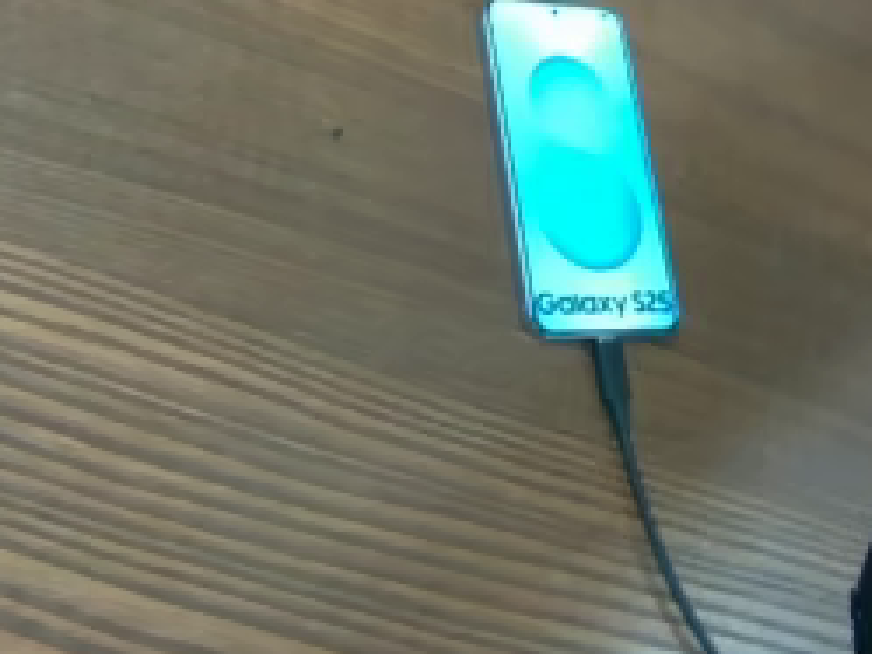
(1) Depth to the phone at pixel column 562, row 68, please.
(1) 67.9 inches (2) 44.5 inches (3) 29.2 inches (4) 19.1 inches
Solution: (4)
